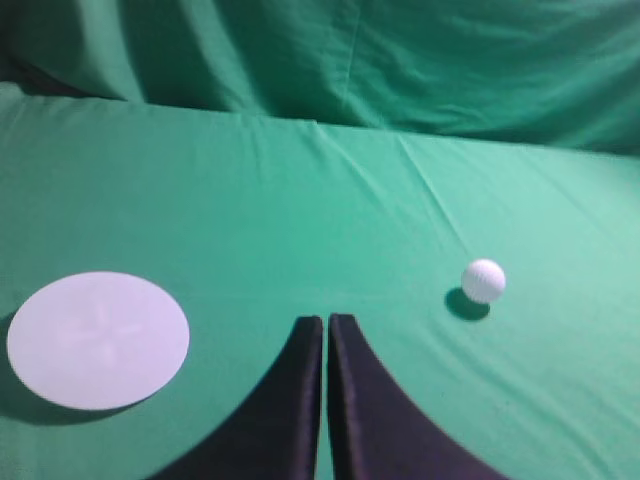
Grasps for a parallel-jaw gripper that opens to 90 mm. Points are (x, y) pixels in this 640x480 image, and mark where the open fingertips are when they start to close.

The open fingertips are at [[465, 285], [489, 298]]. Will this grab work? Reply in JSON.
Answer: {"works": false, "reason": "too_narrow"}

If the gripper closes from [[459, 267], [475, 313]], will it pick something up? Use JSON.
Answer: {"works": true}

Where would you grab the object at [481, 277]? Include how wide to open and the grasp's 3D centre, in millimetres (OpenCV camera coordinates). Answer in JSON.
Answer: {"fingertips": [[448, 276], [507, 307]], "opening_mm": 60, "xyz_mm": [153, 66, 478]}

